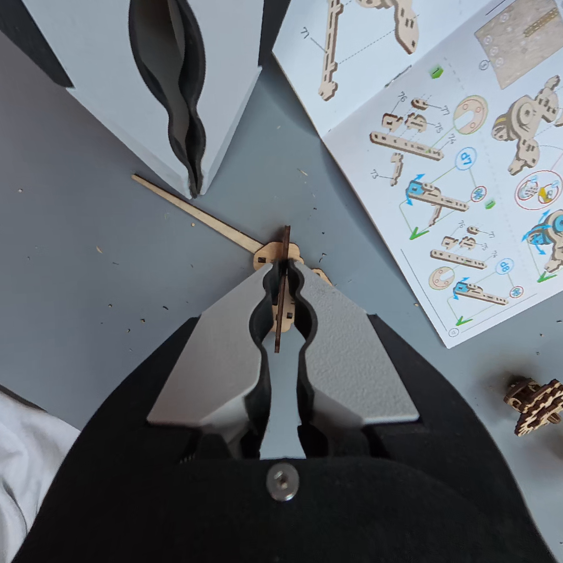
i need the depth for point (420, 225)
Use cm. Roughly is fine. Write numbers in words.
fifteen centimetres
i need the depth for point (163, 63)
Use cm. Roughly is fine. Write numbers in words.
thirteen centimetres
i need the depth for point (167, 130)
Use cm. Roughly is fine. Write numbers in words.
ten centimetres
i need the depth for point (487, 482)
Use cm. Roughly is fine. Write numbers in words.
five centimetres
